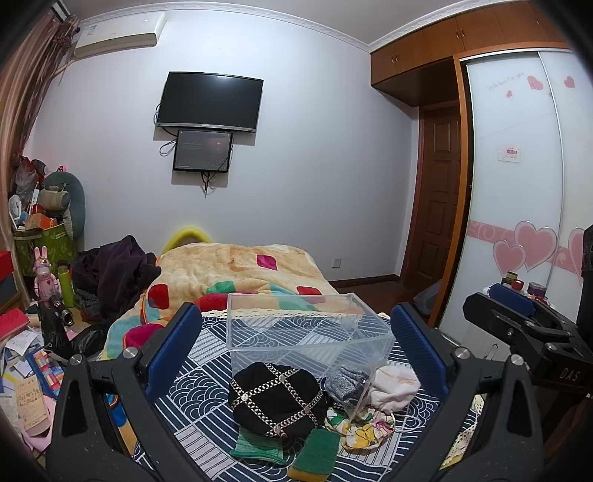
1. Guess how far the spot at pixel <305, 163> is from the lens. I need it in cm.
Estimated at 174.5 cm.
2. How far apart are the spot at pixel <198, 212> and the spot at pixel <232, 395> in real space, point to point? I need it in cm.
151.8 cm or so.
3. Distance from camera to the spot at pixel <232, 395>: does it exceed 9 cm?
yep
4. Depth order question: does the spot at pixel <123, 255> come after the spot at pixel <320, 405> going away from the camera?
yep
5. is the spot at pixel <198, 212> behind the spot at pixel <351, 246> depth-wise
nope
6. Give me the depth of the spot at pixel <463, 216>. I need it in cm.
I'd estimate 111.3 cm.
